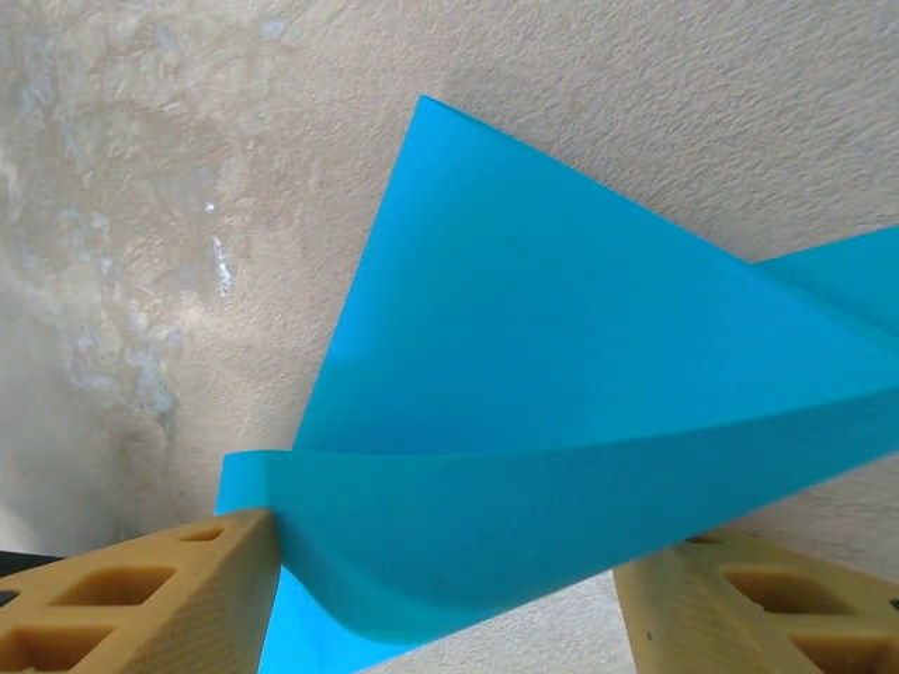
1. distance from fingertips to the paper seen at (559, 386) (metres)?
0.032
